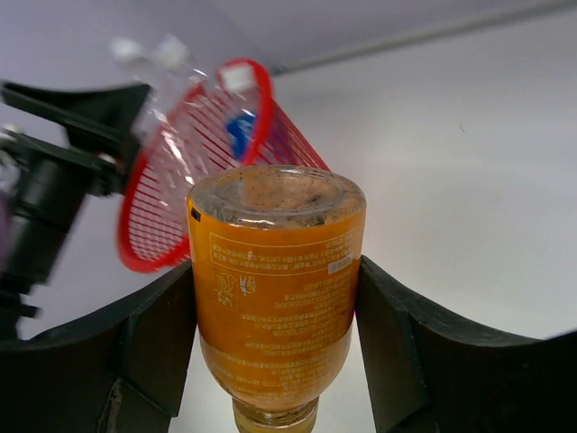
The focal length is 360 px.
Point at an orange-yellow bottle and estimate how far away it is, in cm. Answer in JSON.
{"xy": [277, 230], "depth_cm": 9.7}
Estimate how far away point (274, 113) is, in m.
0.336
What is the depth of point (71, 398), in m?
0.060
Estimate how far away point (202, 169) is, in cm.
50.6
